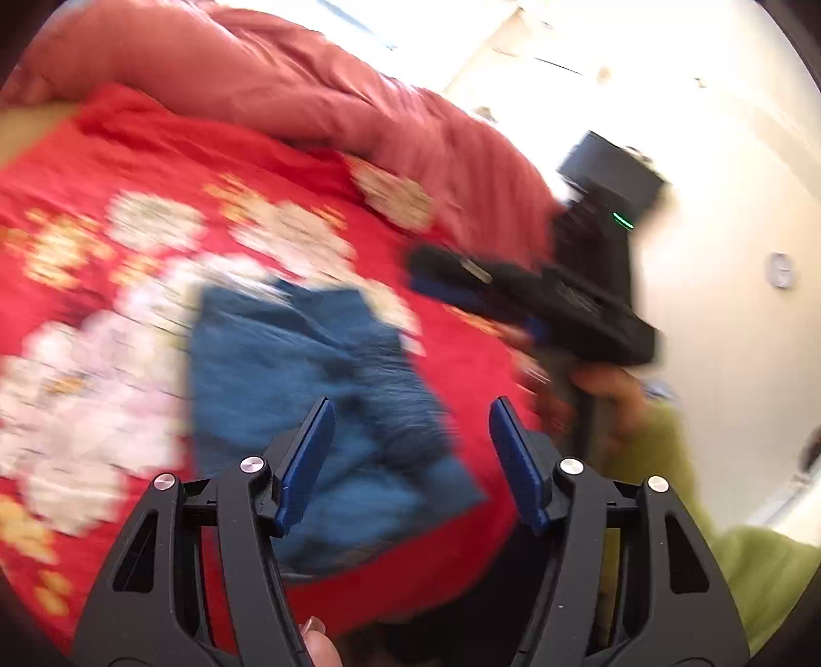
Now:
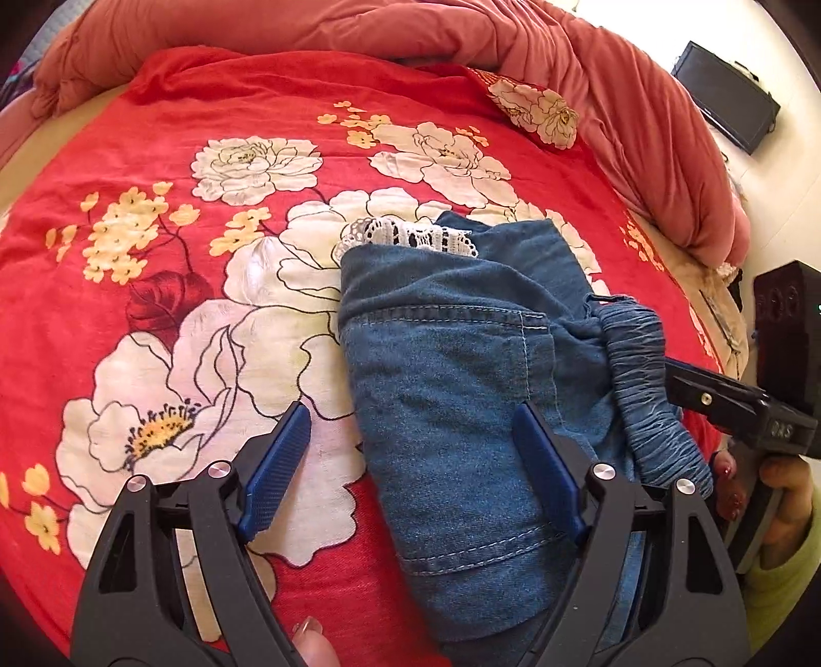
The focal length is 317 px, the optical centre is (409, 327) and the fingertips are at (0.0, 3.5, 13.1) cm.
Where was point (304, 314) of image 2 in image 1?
[166, 333]
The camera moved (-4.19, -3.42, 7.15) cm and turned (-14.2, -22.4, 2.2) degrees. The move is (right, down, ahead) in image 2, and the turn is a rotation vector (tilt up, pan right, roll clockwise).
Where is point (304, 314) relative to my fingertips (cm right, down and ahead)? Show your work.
Match in image 1: (166, 333)
Lens distortion: too large to triangulate
Depth ≈ 14.7 cm
Right of the camera ≈ -5.1 cm
Down from the camera ≈ -0.6 cm
From the fingertips = (right, down, depth) − fingertips = (-5.1, -0.6, 14.7) − (0.0, 3.5, 13.1) = (-5.1, -4.1, 1.6) cm
Is that point where the fingertips would close? no
